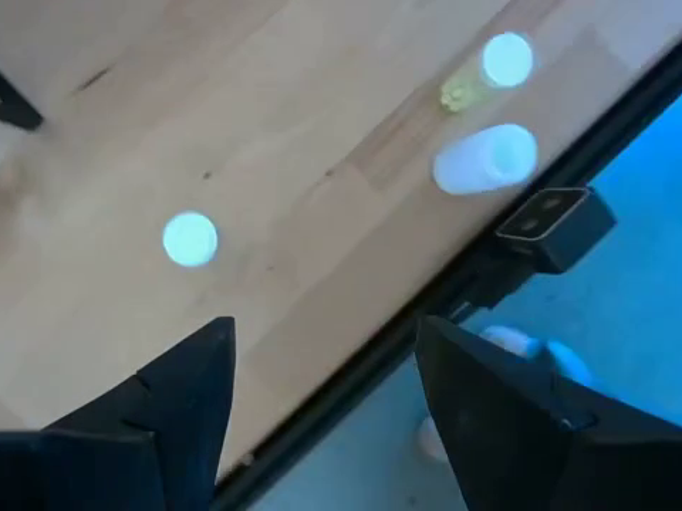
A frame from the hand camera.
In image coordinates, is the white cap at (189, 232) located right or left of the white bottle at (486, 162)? Left.
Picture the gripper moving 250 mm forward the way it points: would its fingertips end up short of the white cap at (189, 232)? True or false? False.
